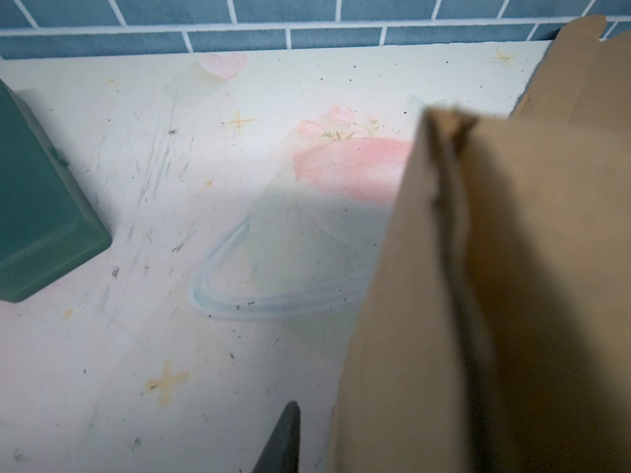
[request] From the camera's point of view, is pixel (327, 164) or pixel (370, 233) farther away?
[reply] pixel (327, 164)
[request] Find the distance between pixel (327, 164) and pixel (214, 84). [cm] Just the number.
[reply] 16.2
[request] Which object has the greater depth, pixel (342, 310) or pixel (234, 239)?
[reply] pixel (234, 239)
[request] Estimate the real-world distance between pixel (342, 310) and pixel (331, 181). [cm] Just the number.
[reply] 10.8
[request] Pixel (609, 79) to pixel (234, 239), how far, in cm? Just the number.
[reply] 45.3
